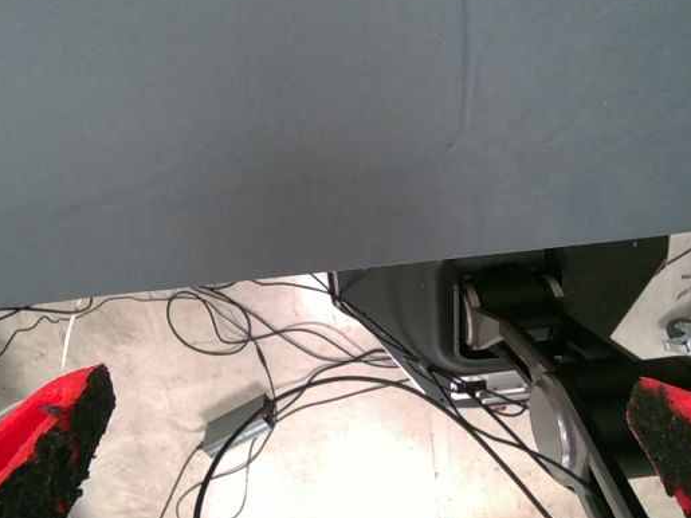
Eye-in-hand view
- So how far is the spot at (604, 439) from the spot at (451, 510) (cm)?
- I get 140.5 centimetres.
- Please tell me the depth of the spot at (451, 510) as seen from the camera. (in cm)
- Maybe 177.3 centimetres.
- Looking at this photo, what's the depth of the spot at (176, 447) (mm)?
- Roughly 1670 millimetres.
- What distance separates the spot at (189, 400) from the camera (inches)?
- Around 62.8 inches.
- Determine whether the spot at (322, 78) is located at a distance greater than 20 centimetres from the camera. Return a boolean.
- true
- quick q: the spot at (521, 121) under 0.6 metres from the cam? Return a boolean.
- true
